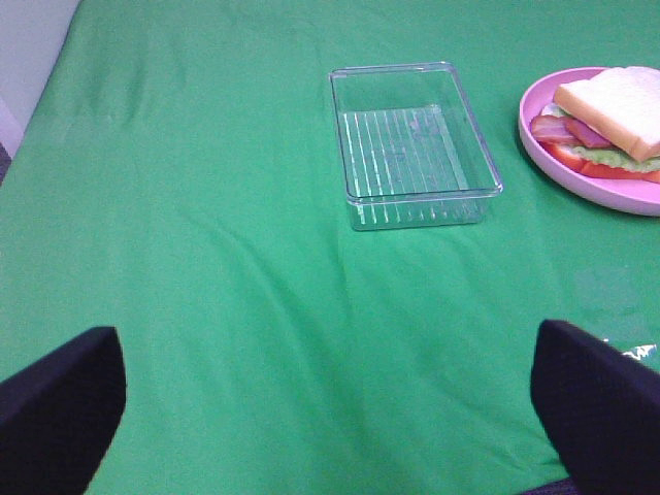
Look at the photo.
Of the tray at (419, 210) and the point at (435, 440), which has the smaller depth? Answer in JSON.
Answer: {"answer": "point at (435, 440)"}
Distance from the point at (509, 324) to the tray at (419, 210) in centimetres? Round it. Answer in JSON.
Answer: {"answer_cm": 12}
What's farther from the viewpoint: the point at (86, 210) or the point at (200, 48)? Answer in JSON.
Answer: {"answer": "point at (200, 48)"}
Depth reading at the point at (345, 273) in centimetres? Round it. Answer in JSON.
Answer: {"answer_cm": 43}
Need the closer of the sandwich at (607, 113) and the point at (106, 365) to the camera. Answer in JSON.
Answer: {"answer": "point at (106, 365)"}
